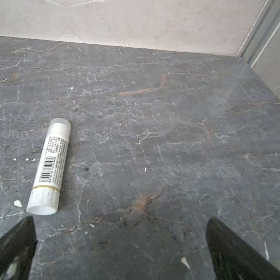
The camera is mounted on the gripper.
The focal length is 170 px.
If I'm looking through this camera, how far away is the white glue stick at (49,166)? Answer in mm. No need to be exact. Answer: 170 mm.
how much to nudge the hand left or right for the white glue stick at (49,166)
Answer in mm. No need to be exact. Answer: Left 69 mm.
